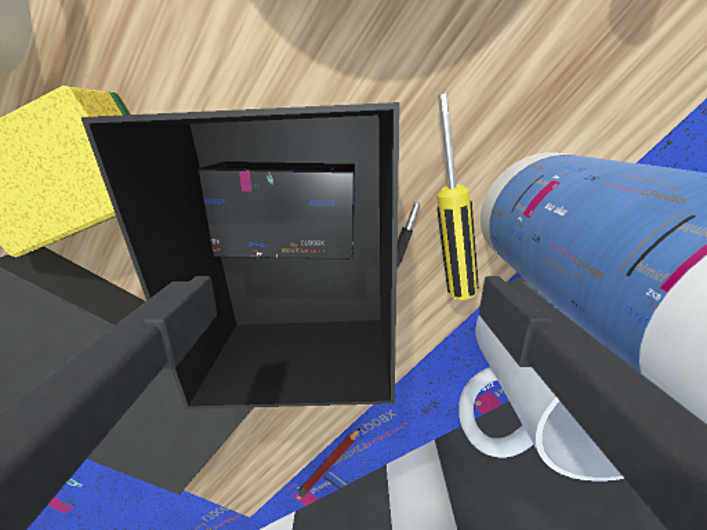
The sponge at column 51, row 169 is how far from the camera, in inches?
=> 6.1
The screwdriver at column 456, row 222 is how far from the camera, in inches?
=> 7.2
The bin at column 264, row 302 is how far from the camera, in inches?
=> 8.8
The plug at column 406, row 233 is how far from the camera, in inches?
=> 7.8
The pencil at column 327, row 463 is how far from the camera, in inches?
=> 11.5
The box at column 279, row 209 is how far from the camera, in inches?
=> 6.3
